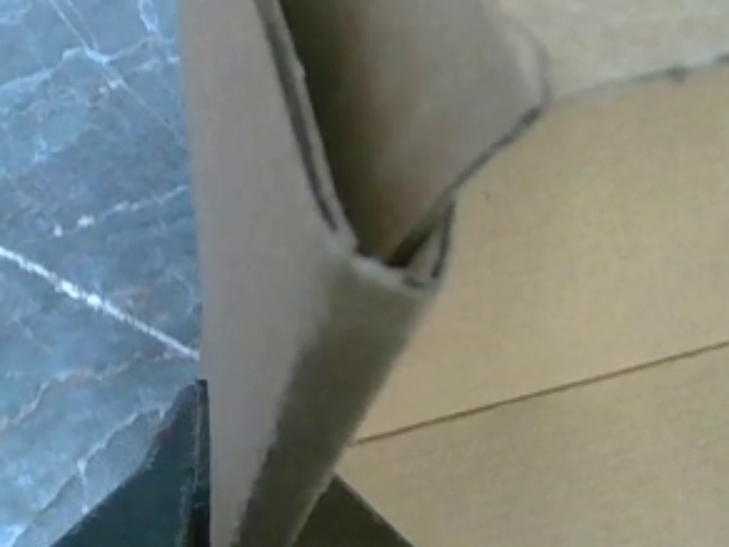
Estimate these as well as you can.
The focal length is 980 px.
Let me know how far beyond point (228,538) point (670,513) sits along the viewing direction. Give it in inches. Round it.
6 inches
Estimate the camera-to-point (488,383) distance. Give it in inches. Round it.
9 inches
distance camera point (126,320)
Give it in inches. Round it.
9 inches
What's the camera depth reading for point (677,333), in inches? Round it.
9 inches
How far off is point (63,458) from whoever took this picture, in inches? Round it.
9 inches
